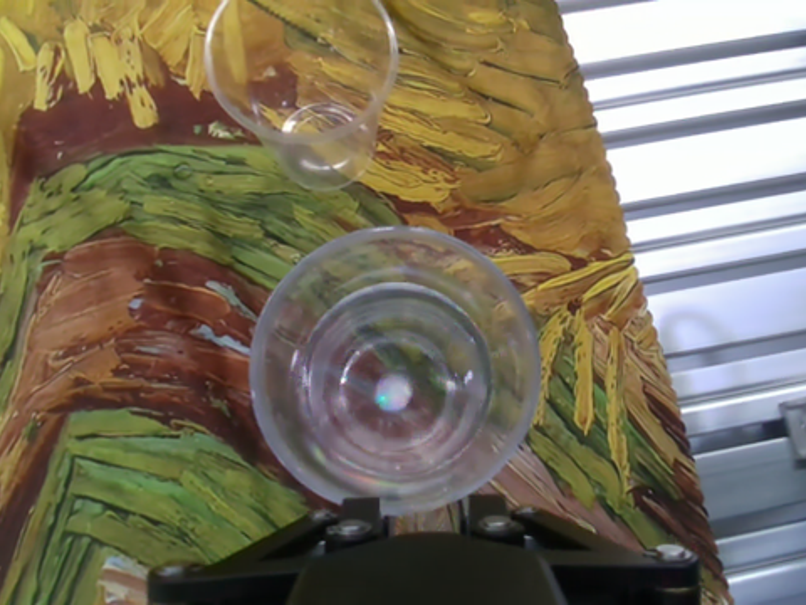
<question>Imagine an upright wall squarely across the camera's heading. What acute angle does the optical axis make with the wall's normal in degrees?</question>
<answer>79</answer>
